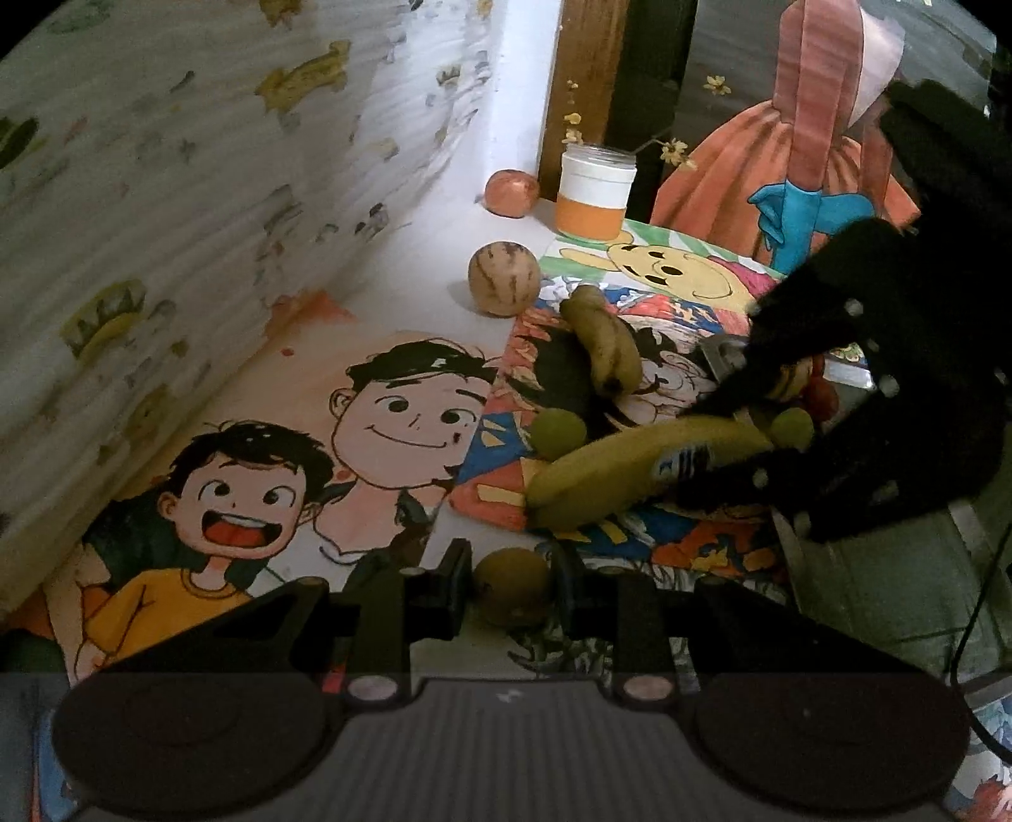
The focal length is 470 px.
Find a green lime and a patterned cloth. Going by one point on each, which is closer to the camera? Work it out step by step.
Green lime: at (558, 432), depth ≈ 20.7 cm
Patterned cloth: at (159, 222), depth ≈ 11.4 cm
Depths: 11.4 < 20.7
Answer: patterned cloth
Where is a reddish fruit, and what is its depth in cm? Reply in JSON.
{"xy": [511, 193], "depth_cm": 48.0}
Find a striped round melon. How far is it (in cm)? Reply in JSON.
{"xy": [505, 277], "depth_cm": 28.6}
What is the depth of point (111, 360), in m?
0.112
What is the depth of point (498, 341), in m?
0.288
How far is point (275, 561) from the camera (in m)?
0.153
